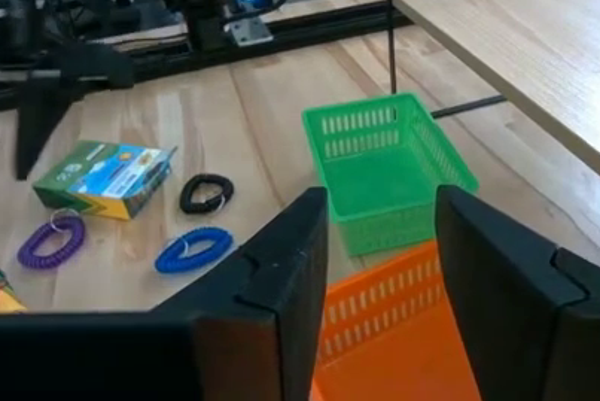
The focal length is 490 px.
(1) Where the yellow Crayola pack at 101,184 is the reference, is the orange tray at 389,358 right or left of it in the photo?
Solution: Right
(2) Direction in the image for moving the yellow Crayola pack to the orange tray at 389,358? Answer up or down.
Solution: Down
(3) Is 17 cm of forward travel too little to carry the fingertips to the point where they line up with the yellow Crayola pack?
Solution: Yes
